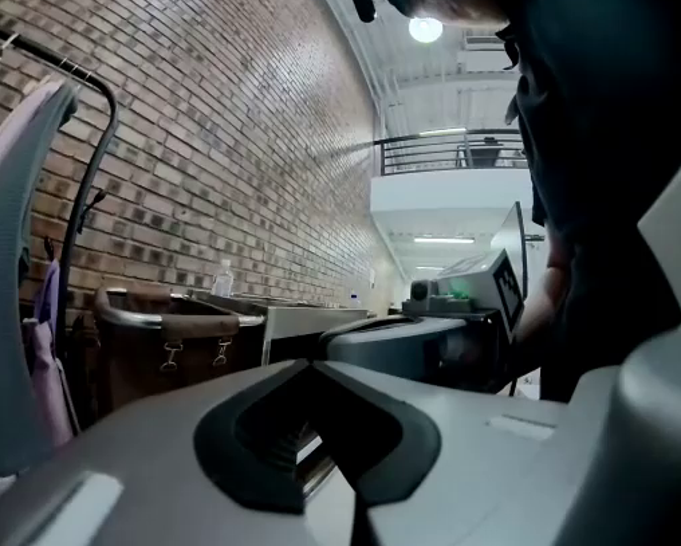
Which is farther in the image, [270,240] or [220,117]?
[270,240]

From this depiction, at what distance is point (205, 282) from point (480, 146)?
4.097m

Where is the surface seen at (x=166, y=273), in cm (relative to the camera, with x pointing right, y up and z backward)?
(-62.1, -0.6, -57.0)

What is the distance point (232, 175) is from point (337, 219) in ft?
4.204

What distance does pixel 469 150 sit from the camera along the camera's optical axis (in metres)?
2.790

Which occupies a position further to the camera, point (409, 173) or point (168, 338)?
point (409, 173)

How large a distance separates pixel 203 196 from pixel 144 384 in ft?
2.392

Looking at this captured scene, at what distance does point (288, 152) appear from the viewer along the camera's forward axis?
3.917ft

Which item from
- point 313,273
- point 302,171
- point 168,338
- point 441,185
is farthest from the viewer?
point 441,185

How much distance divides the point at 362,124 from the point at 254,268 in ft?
10.107

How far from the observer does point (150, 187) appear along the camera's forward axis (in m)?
0.479

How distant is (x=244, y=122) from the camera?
2.698 ft

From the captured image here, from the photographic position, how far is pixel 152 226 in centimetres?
50.5

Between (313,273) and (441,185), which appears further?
(441,185)

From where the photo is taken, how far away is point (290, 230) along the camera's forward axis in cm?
127.4

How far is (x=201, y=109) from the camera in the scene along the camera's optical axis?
1.937ft

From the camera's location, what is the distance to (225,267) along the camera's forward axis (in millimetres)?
623

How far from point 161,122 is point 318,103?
1537 mm

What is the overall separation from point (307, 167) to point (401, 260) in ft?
14.884

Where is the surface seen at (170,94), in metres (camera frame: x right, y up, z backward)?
(-0.632, 0.704, -0.450)

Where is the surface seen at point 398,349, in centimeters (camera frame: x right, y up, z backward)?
(4.0, -5.2, -13.4)

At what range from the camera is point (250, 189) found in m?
0.923

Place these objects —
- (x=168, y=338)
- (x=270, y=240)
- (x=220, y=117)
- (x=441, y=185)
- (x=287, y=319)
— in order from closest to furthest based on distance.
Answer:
(x=168, y=338) < (x=287, y=319) < (x=220, y=117) < (x=270, y=240) < (x=441, y=185)
